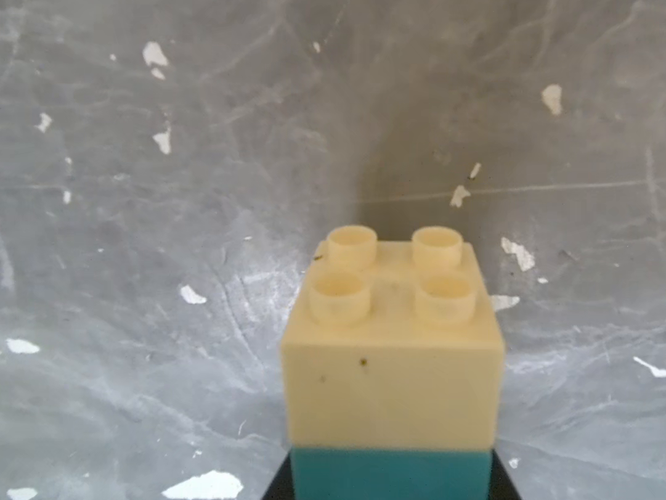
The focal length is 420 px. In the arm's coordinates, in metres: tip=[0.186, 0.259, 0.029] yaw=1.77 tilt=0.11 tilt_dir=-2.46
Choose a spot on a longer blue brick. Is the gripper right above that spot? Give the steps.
Longer blue brick: at (392, 495)
Where the gripper would land: (389, 371)
Gap right in the picture ≈ 0.003 m
Gap up in the picture ≈ 0.018 m, ignoring height (the point only appears below the landing spot because of the viewpoint)
Picture right, in the arm's axes = (cos(yaw), sin(yaw)) = (cos(1.77), sin(1.77)) = (-0.198, 0.980)
Picture up, in the arm's axes = (-sin(yaw), cos(yaw)) = (-0.980, -0.198)
Move = gap right · picture right + gap up · picture up = 0.003 · (-0.198, 0.980) + 0.018 · (-0.980, -0.198) = (-0.018, -0.001) m
Goal = tip + move = (0.186, 0.259) + (-0.018, -0.001) = (0.168, 0.258) m
Length of the move = √((-0.018)² + (-0.001)²) = 0.018 m
Lined up (within 0.02 m)? 0.018 < 0.02, so yes
